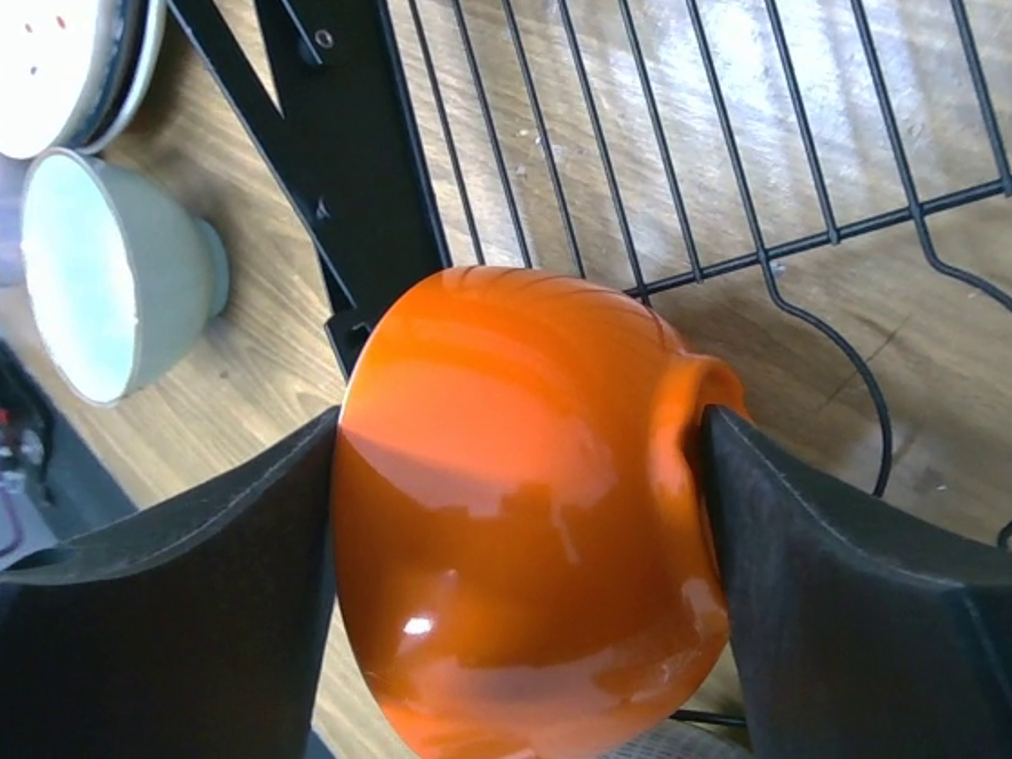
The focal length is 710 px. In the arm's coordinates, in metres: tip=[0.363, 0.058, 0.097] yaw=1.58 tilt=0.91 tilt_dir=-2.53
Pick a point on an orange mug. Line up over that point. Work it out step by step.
Orange mug: pixel (536, 609)
Going straight down, the gripper lands at: (529, 422)
Error right in the image ≈ 0.023 m
Error up in the image ≈ -0.021 m
Image right, in the arm's axes = (cos(yaw), sin(yaw)) = (cos(1.58), sin(1.58)) = (-0.009, 1.000)
Image up, in the arm's axes = (-sin(yaw), cos(yaw)) = (-1.000, -0.009)
Move = error right × image right + error up × image up = 0.023 × (-0.009, 1.000) + (-0.021) × (-1.000, -0.009) = (0.021, 0.023) m
Target = tip + move = (0.363, 0.058) + (0.021, 0.023) = (0.384, 0.081) m
Distance to move = √(0.021² + 0.023²) = 0.031 m
Lined up before the move (within 0.02 m)? 0.031 ≥ 0.02, so no
